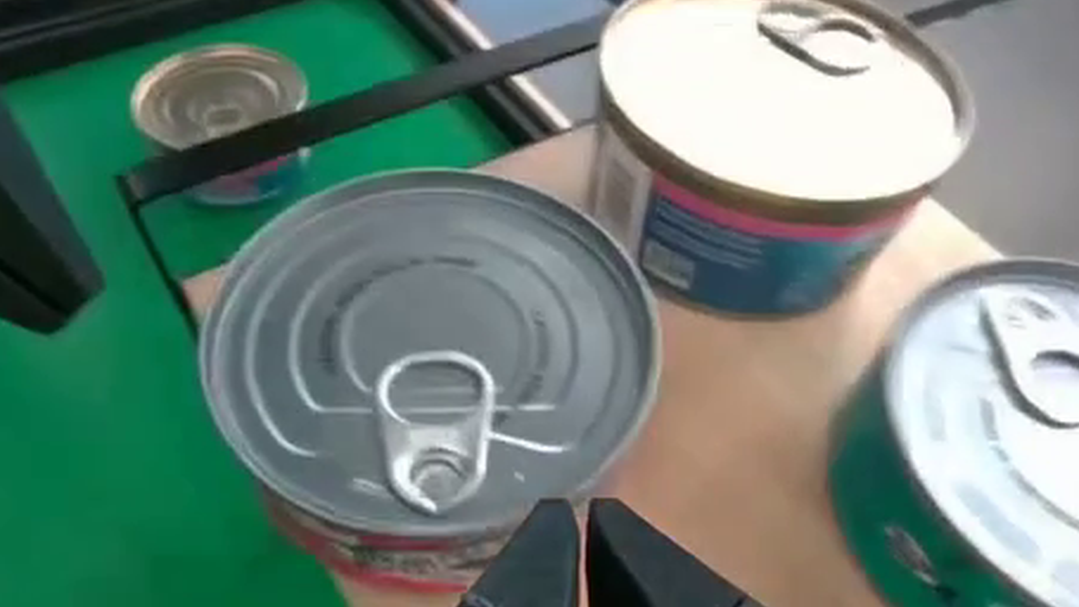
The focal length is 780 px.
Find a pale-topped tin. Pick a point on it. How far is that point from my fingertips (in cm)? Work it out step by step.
Where the fingertips would meet: at (594, 539), depth ≈ 10.9 cm
Pale-topped tin: at (786, 129), depth ≈ 17.0 cm
Forward = object depth - fingertip depth = 17.0 - 10.9 = 6.1 cm
Right of the fingertips ≈ 4.8 cm
Down from the fingertips ≈ -8.0 cm
Distance = sqrt(forward^2 + right^2 + down^2) = sqrt(6.1^2 + 4.8^2 + (-8.0)^2) = 11.1 cm
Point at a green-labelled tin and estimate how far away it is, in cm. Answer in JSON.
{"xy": [1058, 461], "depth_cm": 14.0}
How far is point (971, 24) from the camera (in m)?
2.108
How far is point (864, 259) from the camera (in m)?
0.179
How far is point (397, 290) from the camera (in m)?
0.151
